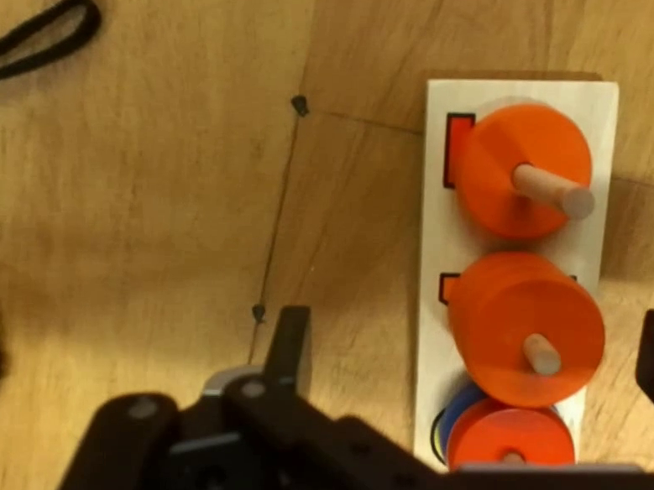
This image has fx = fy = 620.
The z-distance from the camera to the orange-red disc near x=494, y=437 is 17.1 centimeters.
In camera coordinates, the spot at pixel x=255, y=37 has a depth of 18.2 centimeters.
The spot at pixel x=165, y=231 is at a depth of 19.8 centimeters.
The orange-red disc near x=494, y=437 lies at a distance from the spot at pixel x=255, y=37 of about 13.4 centimeters.
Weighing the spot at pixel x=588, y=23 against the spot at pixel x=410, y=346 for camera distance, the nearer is the spot at pixel x=588, y=23.
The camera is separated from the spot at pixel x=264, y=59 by 18.3 centimeters.
